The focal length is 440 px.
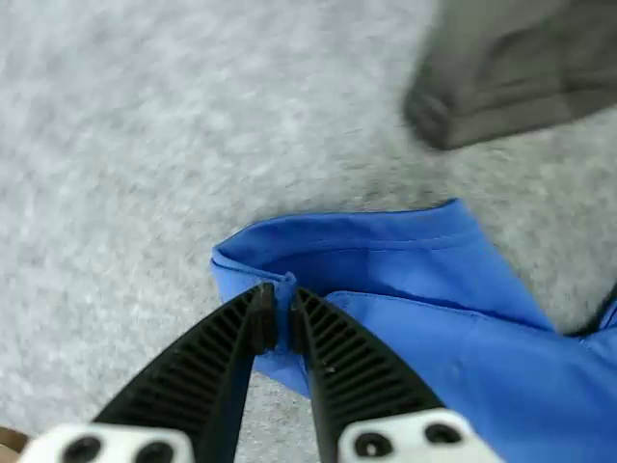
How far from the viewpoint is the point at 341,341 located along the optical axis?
10.3 cm

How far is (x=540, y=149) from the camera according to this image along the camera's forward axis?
157mm

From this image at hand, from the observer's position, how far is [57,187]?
157 millimetres

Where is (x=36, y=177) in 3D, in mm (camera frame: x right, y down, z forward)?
(-91, -17, 154)

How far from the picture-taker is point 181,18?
0.432ft

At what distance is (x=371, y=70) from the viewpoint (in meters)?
0.141

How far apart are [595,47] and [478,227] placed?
68 millimetres

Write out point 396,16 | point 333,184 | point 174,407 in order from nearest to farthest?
point 174,407 < point 396,16 < point 333,184

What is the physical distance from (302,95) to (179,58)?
0.131 feet

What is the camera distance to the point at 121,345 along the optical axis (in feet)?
0.639

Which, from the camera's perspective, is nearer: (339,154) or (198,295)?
(339,154)

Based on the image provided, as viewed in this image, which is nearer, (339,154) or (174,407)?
(174,407)

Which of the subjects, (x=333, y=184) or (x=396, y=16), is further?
(x=333, y=184)

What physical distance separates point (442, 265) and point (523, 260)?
3.9 centimetres

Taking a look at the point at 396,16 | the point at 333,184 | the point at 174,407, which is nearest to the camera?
the point at 174,407

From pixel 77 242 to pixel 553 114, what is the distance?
0.583 ft

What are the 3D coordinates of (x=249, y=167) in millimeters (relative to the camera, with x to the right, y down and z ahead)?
(-17, -21, 156)

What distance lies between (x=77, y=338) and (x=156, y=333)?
3.4 cm

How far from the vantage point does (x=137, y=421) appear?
7.9 cm

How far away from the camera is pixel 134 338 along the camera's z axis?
0.193m

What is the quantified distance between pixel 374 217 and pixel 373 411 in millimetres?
90

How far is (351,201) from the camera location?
6.43 inches

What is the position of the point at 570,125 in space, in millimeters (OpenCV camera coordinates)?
(96, -35, 154)
